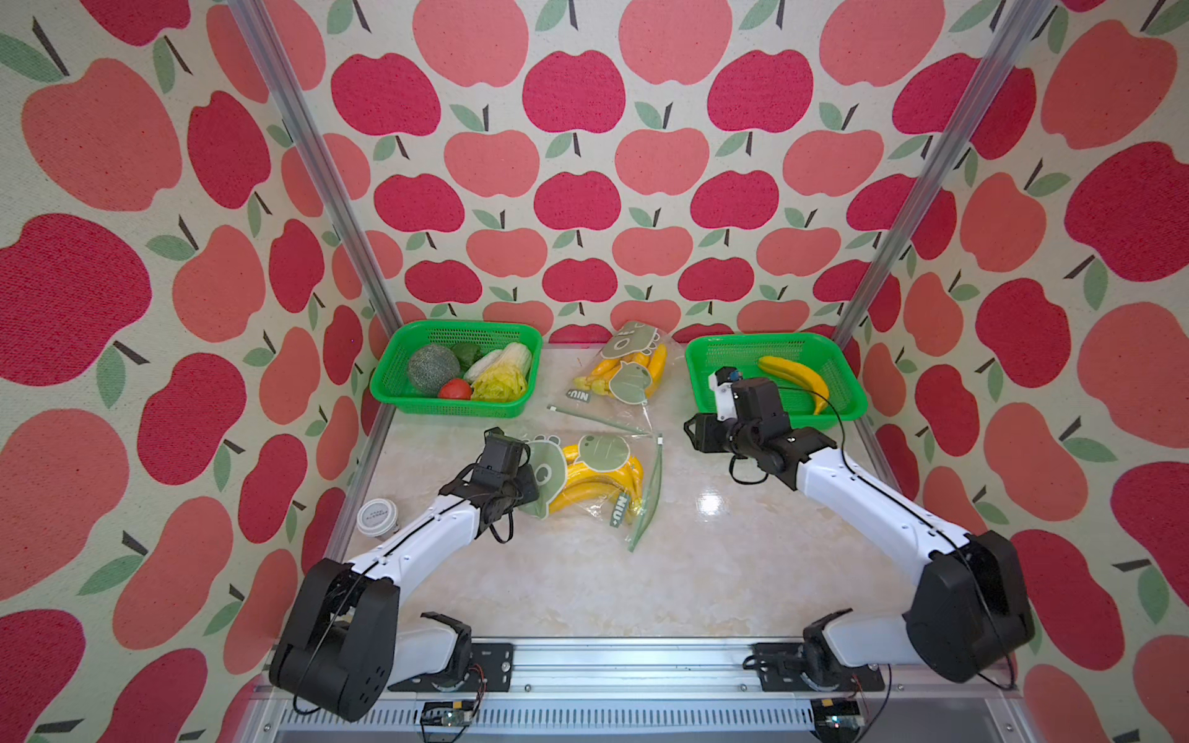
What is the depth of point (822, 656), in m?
0.659
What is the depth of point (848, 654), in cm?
61.7
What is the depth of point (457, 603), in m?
0.823
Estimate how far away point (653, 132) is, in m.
0.874
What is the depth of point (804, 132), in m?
0.870
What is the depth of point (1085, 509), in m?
0.623
